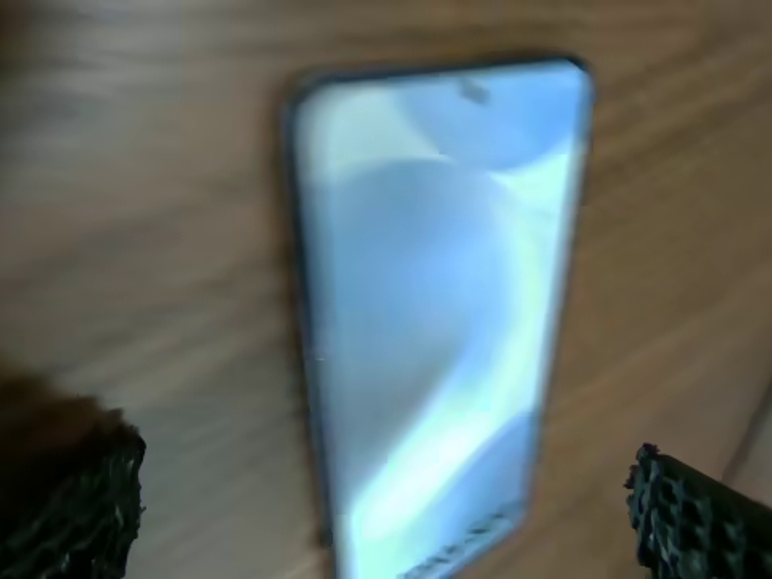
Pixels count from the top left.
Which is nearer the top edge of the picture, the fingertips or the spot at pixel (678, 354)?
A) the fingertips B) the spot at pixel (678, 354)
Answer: B) the spot at pixel (678, 354)
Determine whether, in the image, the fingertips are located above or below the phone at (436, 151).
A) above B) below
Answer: B) below
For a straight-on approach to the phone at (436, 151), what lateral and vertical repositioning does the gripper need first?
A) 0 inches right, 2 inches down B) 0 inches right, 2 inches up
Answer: B) 0 inches right, 2 inches up
